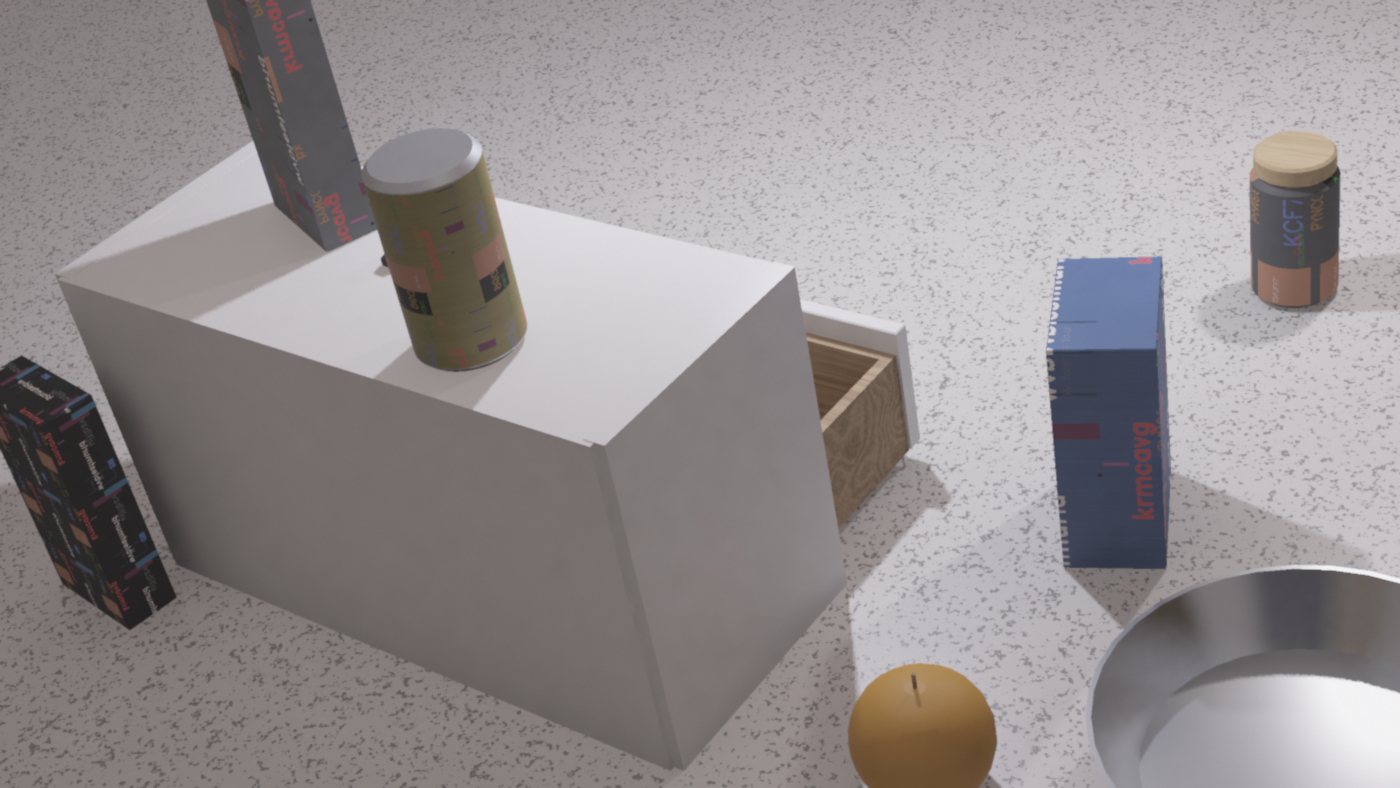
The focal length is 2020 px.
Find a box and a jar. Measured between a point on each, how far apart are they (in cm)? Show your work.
Box: at (79, 494), depth ≈ 131.1 cm
Jar: at (1294, 219), depth ≈ 140.2 cm
Difference in the image plane ≈ 83.8 cm
Depth difference = 140.2 − 131.1 = 9.1 cm
Total distance = √(difference in the image plane² + depth difference²) = √(83.8² + 9.1²) = 84.3 cm
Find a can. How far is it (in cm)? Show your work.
Position in the image: (445, 248)
Edge pixels: (413, 132), (475, 368)
Span in pixels = √((475 − 413)² + (368 − 132)²) = 244 px
Real span ≈ 13.3 cm
Distance = focal length × real span / span in pixels = 2020 × 13.3 / 244 = 110.1 cm
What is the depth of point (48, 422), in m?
1.278
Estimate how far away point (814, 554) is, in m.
1.248
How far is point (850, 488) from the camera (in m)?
1.315
